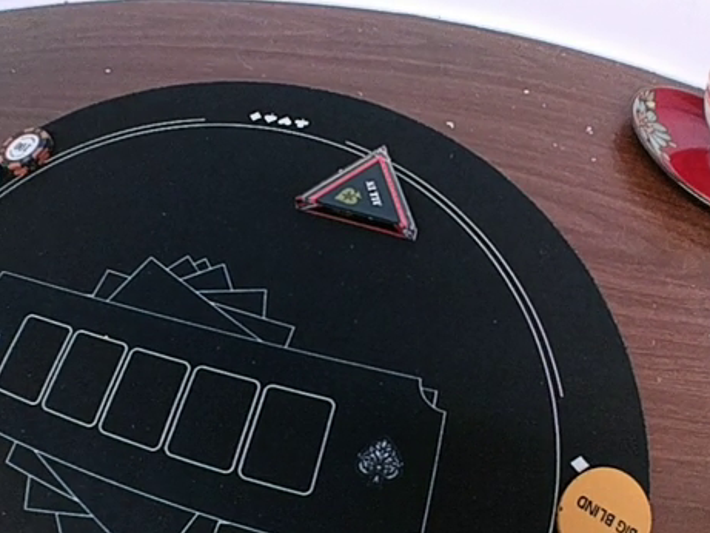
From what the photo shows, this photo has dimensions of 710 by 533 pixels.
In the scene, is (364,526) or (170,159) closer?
(364,526)

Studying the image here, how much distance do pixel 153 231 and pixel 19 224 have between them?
9.8 centimetres

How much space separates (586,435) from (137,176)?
0.295m

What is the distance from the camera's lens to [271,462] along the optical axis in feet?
0.697

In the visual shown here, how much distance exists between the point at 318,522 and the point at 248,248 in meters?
0.147

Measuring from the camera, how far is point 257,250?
0.278 meters

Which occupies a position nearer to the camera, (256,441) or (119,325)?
(256,441)

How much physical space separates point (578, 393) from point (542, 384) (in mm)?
20

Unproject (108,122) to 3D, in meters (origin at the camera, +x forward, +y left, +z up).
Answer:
(0.340, 0.177, 0.106)

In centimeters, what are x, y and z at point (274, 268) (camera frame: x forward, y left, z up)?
(27.2, 4.2, -0.1)

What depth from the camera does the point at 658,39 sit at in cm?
43.6

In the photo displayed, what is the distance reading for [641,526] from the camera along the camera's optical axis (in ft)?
0.633

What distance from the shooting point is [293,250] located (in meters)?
0.279

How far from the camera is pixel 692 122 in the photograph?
1.233 ft

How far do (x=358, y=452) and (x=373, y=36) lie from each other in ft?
1.130

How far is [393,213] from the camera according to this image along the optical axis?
29.0 centimetres

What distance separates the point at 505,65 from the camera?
16.04 inches

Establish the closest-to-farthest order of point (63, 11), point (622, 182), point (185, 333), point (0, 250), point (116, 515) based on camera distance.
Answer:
1. point (116, 515)
2. point (185, 333)
3. point (0, 250)
4. point (622, 182)
5. point (63, 11)

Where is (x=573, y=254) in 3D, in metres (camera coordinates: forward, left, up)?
(0.288, -0.128, 0.008)

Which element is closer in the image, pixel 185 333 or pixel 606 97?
pixel 185 333

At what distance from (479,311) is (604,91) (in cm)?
27.1

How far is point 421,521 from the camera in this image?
0.200 m

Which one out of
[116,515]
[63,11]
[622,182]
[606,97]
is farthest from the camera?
[63,11]
